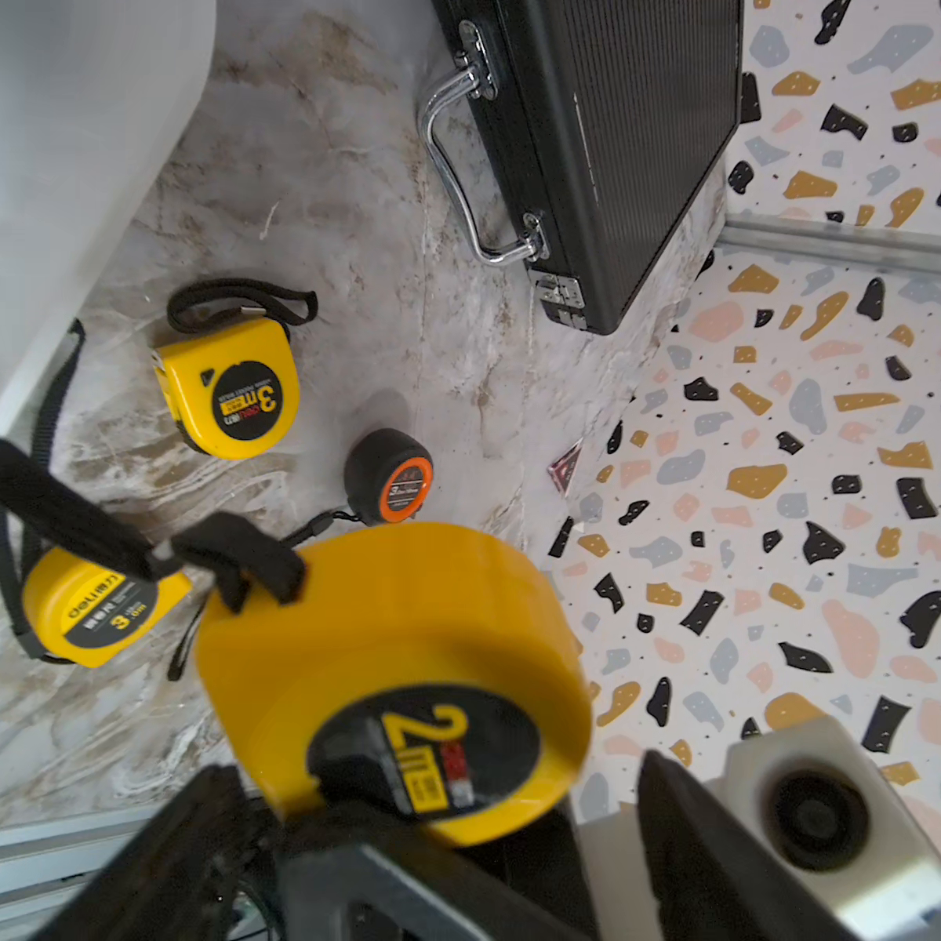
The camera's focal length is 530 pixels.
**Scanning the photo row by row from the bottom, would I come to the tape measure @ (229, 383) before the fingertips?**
no

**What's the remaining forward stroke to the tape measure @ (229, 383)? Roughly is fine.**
166 millimetres

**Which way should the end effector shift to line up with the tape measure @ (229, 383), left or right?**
left

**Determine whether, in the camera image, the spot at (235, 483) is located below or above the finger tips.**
above

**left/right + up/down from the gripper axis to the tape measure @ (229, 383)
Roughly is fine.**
left: 95 millimetres, up: 22 millimetres

